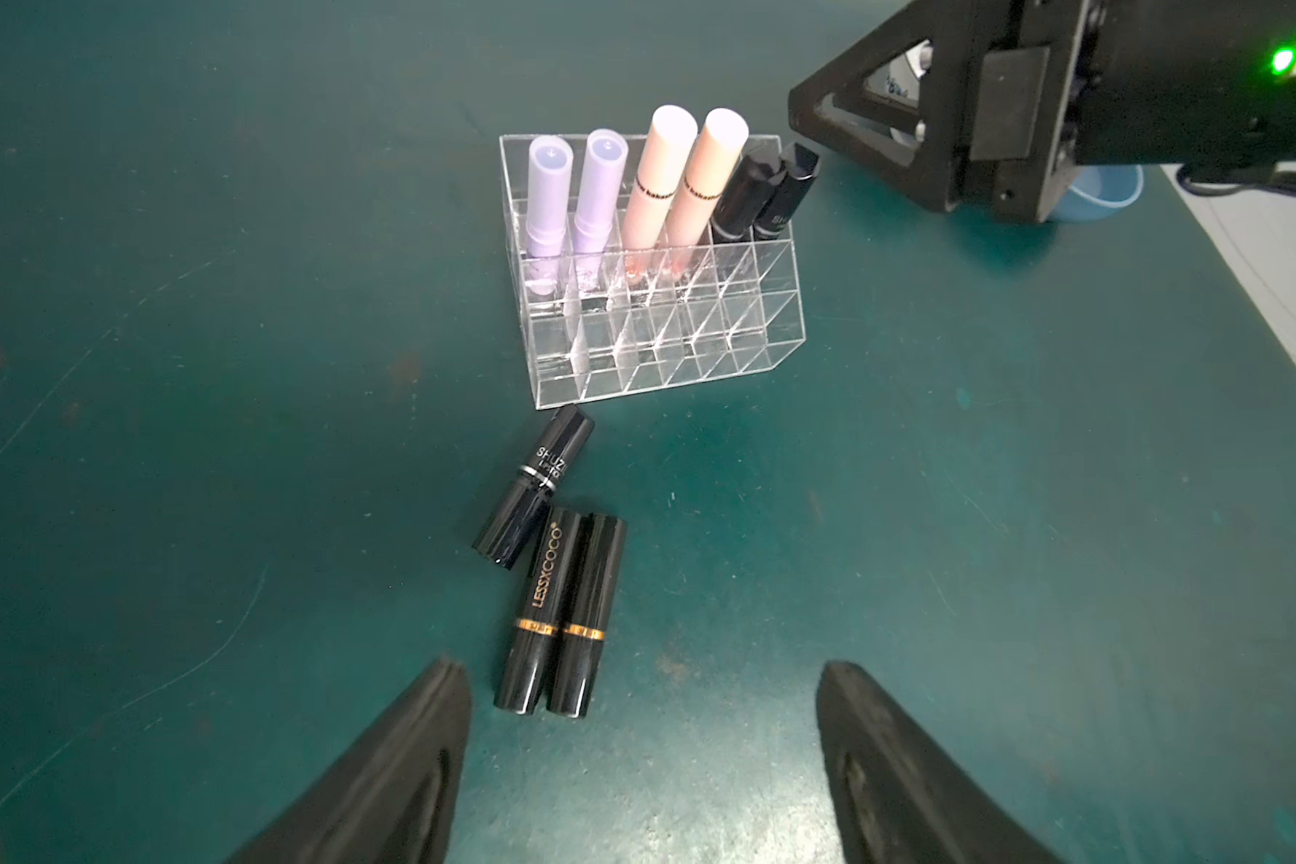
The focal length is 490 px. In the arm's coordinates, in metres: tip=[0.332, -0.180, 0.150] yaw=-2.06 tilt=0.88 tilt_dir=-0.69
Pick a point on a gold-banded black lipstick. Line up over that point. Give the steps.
Gold-banded black lipstick: pixel (541, 596)
Going straight down, the gripper lands at: (575, 656)
Gap right in the image ≈ -0.015 m
Gap up in the image ≈ 0.022 m
Image right, in the arm's axes = (cos(yaw), sin(yaw)) = (cos(-2.06), sin(-2.06)) = (-0.470, -0.883)
Image up, in the arm's axes = (-sin(yaw), cos(yaw)) = (0.883, -0.470)
Move = gap right × image right + gap up × image up = -0.015 × (-0.470, -0.883) + 0.022 × (0.883, -0.470) = (0.026, 0.003) m
Goal = tip + move = (0.332, -0.180) + (0.026, 0.003) = (0.358, -0.177) m
Distance to move = √(0.026² + 0.003²) = 0.026 m
Lined up already (within 0.02 m)? 0.026 ≥ 0.02, so no
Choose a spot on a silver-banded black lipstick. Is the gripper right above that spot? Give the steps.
Silver-banded black lipstick: pixel (533, 483)
Going straight down, the gripper lands at: (575, 656)
Gap right in the image ≈ -0.022 m
Gap up in the image ≈ 0.067 m
Image right, in the arm's axes = (cos(yaw), sin(yaw)) = (cos(-2.06), sin(-2.06)) = (-0.470, -0.883)
Image up, in the arm's axes = (-sin(yaw), cos(yaw)) = (0.883, -0.470)
Move = gap right × image right + gap up × image up = -0.022 × (-0.470, -0.883) + 0.067 × (0.883, -0.470) = (0.070, -0.012) m
Goal = tip + move = (0.332, -0.180) + (0.070, -0.012) = (0.402, -0.192) m
Distance to move = √(0.070² + (-0.012)²) = 0.071 m
Lined up (within 0.02 m)? 0.071 ≥ 0.02, so no
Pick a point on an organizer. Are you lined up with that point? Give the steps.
Organizer: pixel (672, 377)
Going straight down, the gripper lands at: (575, 656)
Gap right in the image ≈ 0.049 m
Gap up in the image ≈ 0.131 m
Image right, in the arm's axes = (cos(yaw), sin(yaw)) = (cos(-2.06), sin(-2.06)) = (-0.470, -0.883)
Image up, in the arm's axes = (-sin(yaw), cos(yaw)) = (0.883, -0.470)
Move = gap right × image right + gap up × image up = 0.049 × (-0.470, -0.883) + 0.131 × (0.883, -0.470) = (0.093, -0.105) m
Goal = tip + move = (0.332, -0.180) + (0.093, -0.105) = (0.425, -0.285) m
Distance to move = √(0.093² + (-0.105)²) = 0.140 m
Lined up (within 0.02 m)? 0.140 ≥ 0.02, so no
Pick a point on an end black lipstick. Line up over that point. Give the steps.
End black lipstick: pixel (785, 205)
Going straight down, the gripper lands at: (575, 656)
Gap right in the image ≈ 0.072 m
Gap up in the image ≈ 0.166 m
Image right, in the arm's axes = (cos(yaw), sin(yaw)) = (cos(-2.06), sin(-2.06)) = (-0.470, -0.883)
Image up, in the arm's axes = (-sin(yaw), cos(yaw)) = (0.883, -0.470)
Move = gap right × image right + gap up × image up = 0.072 × (-0.470, -0.883) + 0.166 × (0.883, -0.470) = (0.113, -0.142) m
Goal = tip + move = (0.332, -0.180) + (0.113, -0.142) = (0.445, -0.322) m
Distance to move = √(0.113² + (-0.142)²) = 0.181 m
Lined up already (within 0.02 m)? 0.181 ≥ 0.02, so no
